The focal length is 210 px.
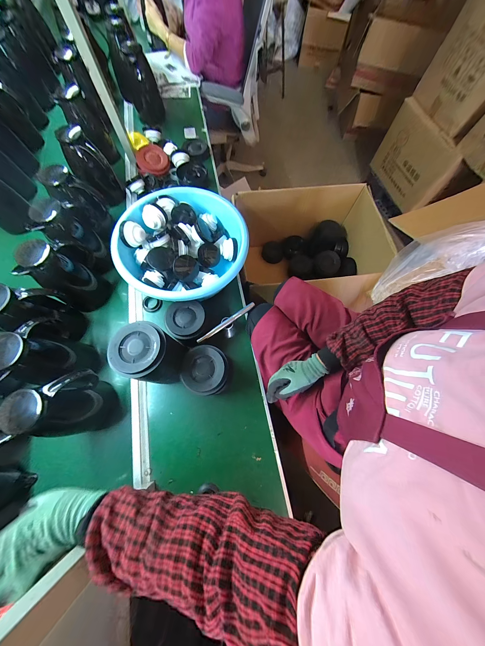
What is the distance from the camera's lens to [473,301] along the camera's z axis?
23.6cm

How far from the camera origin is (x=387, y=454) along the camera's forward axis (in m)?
0.21

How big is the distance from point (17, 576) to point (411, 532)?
474 millimetres

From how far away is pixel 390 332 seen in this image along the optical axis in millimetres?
397

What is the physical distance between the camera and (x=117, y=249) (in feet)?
1.86

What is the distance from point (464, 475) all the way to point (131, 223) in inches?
29.82

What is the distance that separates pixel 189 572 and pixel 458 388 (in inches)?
13.74

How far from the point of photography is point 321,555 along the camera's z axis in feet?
0.66

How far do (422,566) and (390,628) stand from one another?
0.141 feet

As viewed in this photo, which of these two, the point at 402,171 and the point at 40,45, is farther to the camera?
the point at 402,171

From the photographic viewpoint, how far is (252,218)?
104.6 centimetres

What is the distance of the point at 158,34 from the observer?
82.2cm

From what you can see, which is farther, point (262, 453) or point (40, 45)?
point (40, 45)

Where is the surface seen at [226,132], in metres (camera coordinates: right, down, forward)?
(-0.106, -1.273, 1.404)

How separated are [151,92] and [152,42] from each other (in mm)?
366

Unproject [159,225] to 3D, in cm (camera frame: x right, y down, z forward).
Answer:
(-25.3, -29.6, 63.9)

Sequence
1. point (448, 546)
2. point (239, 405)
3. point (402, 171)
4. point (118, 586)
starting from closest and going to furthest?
point (448, 546), point (118, 586), point (239, 405), point (402, 171)

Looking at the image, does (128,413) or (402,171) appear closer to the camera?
(128,413)

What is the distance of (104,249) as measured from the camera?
0.67 m

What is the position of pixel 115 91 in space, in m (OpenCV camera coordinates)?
(-0.516, -0.939, 0.850)

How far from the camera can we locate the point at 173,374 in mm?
595

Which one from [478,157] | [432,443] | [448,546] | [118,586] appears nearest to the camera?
[448,546]

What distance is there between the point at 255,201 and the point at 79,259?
0.72 metres
